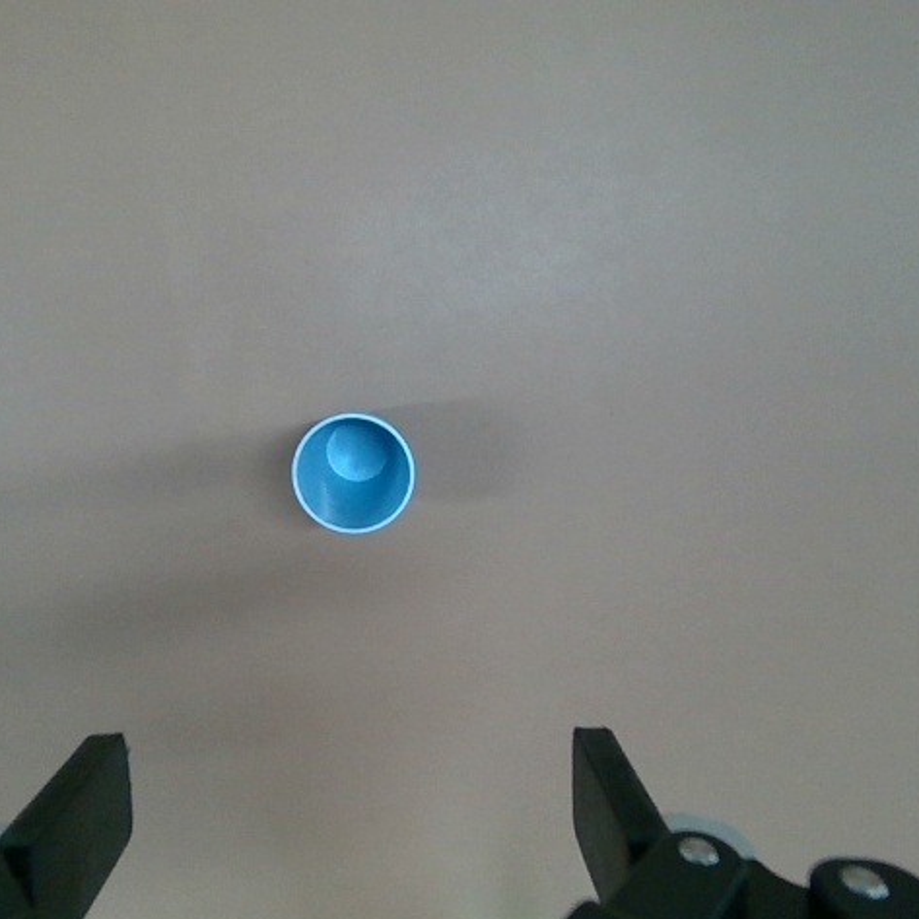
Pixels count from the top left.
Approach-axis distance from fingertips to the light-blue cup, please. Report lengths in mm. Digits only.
418
